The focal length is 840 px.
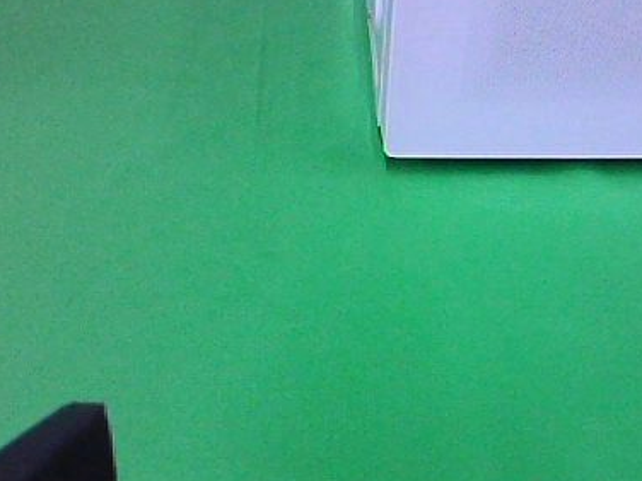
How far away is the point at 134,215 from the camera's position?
1.641 ft

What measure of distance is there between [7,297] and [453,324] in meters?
0.234

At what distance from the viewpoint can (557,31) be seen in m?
0.437

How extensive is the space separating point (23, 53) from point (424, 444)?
40.1 centimetres

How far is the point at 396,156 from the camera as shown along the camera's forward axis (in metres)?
0.502

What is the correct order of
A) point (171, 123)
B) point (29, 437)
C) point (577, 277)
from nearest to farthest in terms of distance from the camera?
point (29, 437)
point (577, 277)
point (171, 123)

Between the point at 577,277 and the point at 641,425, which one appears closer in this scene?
the point at 641,425

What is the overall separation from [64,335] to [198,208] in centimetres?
10.6

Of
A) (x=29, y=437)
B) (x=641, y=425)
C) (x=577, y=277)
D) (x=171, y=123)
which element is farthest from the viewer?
(x=171, y=123)

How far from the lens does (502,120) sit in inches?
18.91

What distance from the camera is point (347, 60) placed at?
0.596 meters

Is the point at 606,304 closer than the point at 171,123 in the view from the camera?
Yes

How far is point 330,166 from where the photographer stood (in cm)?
52.4

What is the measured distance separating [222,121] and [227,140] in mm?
19

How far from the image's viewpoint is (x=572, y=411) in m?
0.400

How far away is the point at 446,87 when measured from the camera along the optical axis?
462mm

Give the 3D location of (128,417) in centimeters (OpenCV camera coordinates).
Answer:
(-9.0, 8.4, 41.0)

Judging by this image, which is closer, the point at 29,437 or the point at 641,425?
the point at 29,437

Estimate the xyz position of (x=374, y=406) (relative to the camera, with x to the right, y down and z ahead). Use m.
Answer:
(0.026, 0.081, 0.408)

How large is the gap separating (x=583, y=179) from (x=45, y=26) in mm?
395

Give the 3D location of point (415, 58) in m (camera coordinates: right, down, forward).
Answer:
(0.051, -0.098, 0.449)

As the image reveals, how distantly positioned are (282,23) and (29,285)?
27.6 centimetres

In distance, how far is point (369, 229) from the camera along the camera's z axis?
0.486m
